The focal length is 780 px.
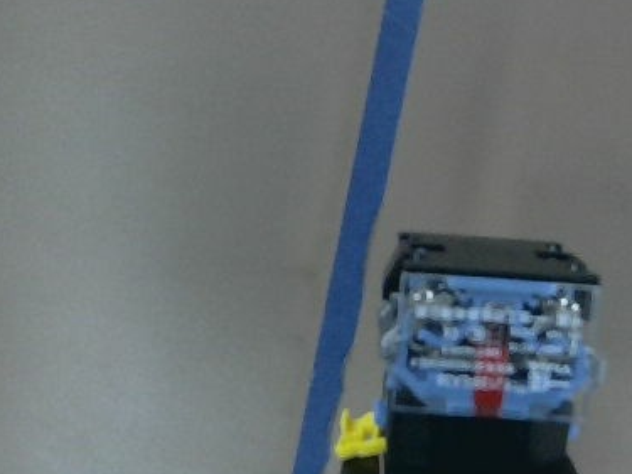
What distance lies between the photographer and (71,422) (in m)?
0.236

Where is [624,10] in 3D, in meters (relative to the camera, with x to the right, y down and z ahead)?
(0.079, -0.058, 0.194)

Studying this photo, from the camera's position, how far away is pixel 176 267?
8.80 inches

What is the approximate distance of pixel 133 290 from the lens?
227 mm

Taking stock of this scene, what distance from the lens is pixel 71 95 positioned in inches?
8.69

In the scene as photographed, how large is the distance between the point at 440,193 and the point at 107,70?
0.096m

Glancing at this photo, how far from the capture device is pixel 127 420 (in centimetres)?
23.3

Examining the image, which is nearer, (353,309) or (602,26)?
(602,26)

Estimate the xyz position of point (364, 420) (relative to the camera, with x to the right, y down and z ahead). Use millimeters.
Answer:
(9, 35, 152)

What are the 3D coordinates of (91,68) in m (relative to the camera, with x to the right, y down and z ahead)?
(-0.060, -0.046, 0.219)

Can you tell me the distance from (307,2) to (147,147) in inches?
2.31

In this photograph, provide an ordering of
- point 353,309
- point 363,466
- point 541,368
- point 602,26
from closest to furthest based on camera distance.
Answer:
point 541,368 → point 363,466 → point 602,26 → point 353,309

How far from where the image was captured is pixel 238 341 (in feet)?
0.734

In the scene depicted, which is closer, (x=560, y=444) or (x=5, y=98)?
(x=560, y=444)

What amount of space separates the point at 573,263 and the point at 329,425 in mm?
108

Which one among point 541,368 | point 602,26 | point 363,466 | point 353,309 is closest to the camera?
point 541,368

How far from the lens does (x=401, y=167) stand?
209mm

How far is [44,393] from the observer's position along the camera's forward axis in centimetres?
23.6

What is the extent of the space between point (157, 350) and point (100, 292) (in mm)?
23

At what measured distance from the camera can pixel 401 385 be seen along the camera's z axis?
0.437ft

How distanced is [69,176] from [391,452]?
131mm

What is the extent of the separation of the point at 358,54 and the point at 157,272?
8.2 centimetres

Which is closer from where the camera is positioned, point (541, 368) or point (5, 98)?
point (541, 368)
